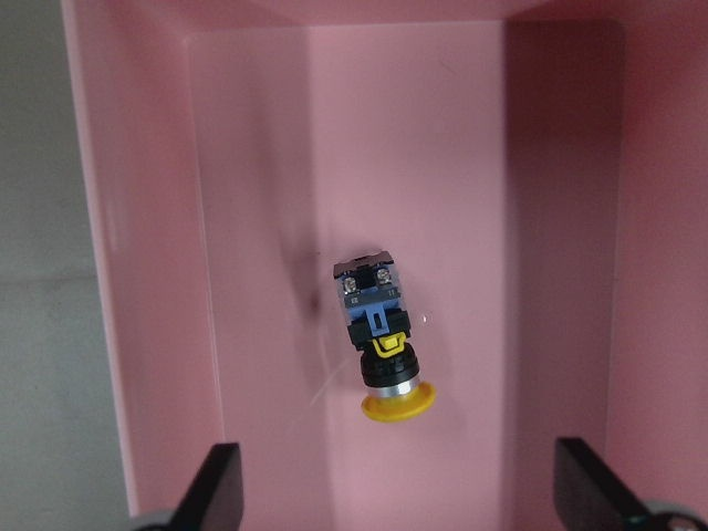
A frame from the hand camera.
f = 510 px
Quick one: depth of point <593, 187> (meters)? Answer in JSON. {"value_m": 0.272}
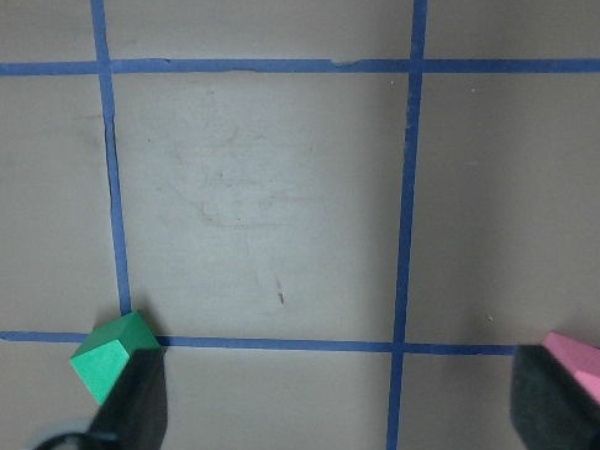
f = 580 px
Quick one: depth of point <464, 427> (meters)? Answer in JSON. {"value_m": 0.523}
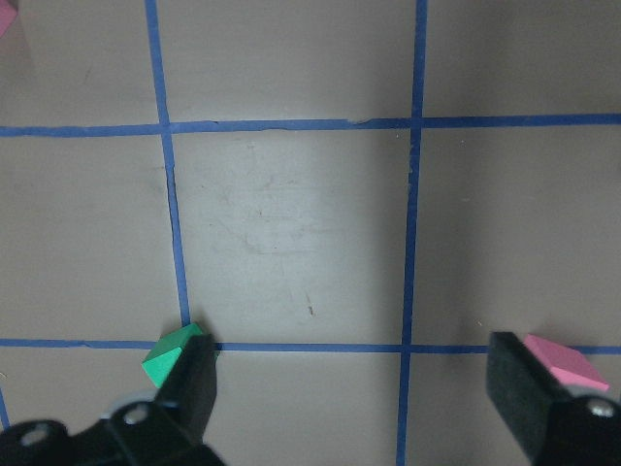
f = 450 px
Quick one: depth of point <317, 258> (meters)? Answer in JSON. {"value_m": 0.464}
